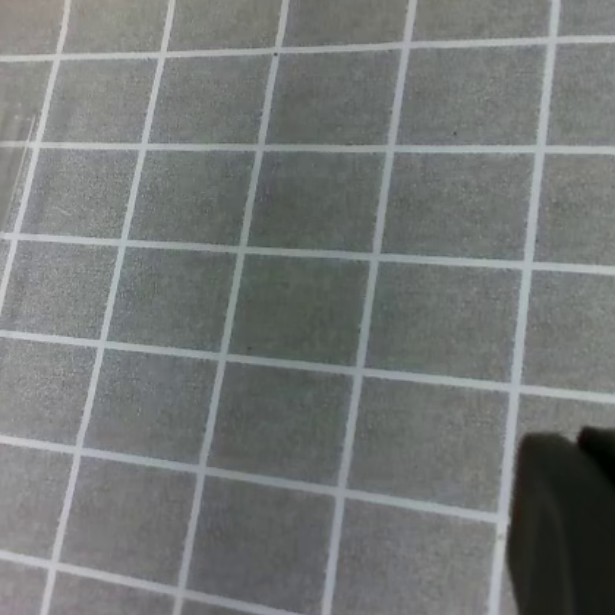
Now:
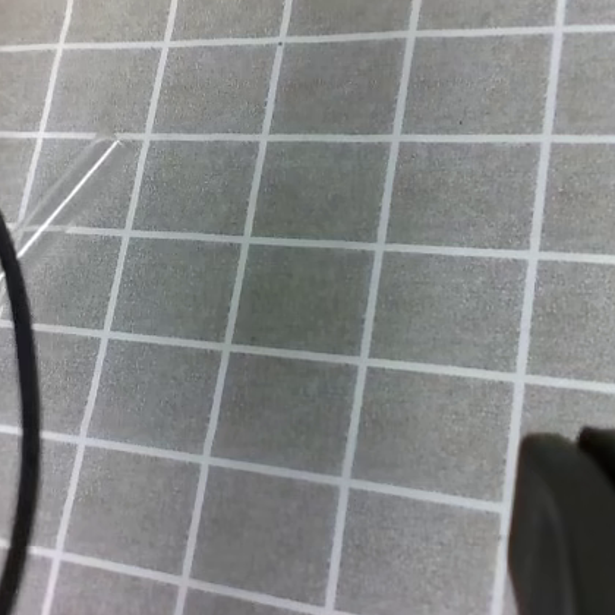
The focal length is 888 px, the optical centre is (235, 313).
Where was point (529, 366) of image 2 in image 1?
[523, 377]
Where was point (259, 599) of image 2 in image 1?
[255, 610]
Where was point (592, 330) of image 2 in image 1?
[586, 340]
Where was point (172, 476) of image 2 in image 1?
[167, 487]
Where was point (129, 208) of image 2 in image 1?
[125, 218]
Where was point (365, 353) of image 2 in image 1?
[360, 363]
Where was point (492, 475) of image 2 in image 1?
[488, 484]
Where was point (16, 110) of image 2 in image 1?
[13, 119]
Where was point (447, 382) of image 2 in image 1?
[442, 393]
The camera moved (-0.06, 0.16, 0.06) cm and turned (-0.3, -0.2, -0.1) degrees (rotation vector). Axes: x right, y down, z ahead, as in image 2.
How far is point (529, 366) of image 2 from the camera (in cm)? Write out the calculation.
Match in image 1: (523, 377)
Lens distortion: small
With the camera's turn undone = (523, 377) rotated by (0.3, 0.2, 0.1) degrees = (526, 373)
Disparity in y = 373 - 366 = 7 px, too small to triangulate
Depth ≈ 26.5 cm
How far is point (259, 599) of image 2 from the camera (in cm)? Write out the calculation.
Match in image 1: (255, 610)
Lens distortion: small
With the camera's turn undone = (255, 610) rotated by (0.3, 0.2, 0.1) degrees = (258, 605)
Disparity in y = 605 - 599 = 6 px, too small to triangulate
Depth ≈ 27.3 cm
